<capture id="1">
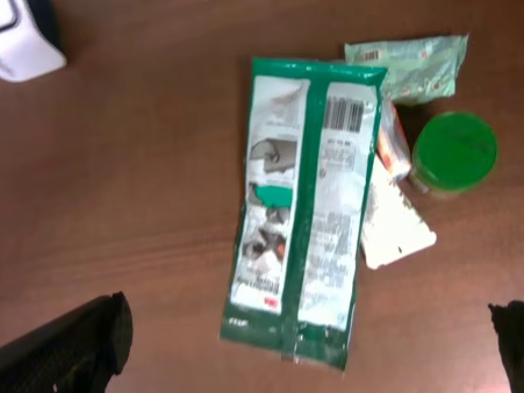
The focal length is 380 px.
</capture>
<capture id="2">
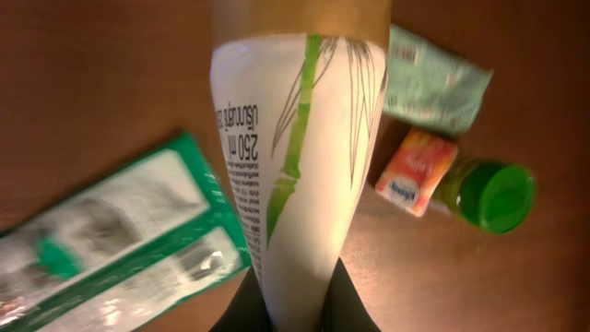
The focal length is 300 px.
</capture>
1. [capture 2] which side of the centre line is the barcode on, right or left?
Left.
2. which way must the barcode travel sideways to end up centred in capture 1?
Left.
